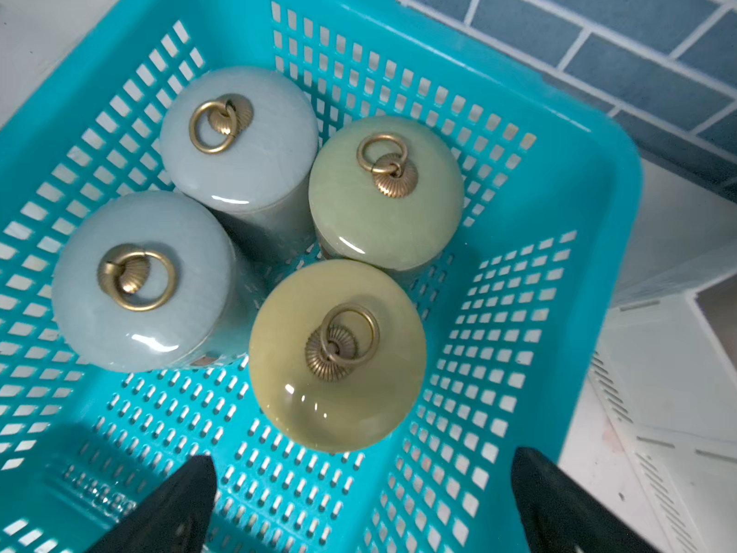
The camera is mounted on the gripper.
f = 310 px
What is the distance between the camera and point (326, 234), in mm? Approx. 156 mm
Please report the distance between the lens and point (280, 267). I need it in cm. Approx. 23.2 cm
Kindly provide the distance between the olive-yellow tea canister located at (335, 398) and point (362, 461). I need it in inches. Approx. 4.1 in
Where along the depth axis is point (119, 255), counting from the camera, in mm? Approx. 125 mm
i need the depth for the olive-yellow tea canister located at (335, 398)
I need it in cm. Approx. 12.7 cm
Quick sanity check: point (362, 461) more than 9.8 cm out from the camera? Yes
